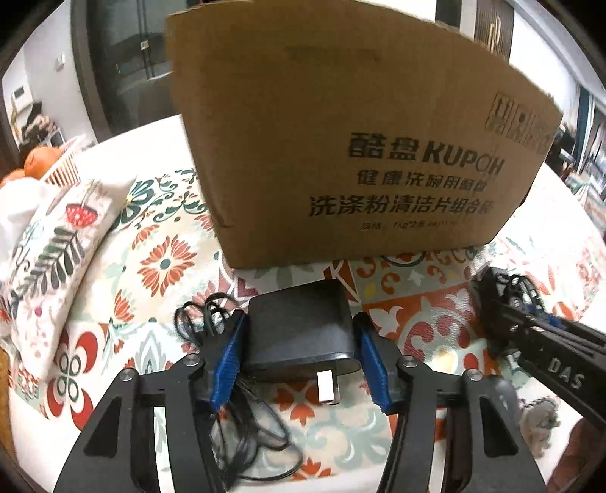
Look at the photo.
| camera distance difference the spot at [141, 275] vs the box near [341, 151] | 6.4 cm. |
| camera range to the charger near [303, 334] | 9.9 cm. |
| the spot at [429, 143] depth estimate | 8.5 cm. |
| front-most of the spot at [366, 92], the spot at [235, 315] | The spot at [366, 92]. |
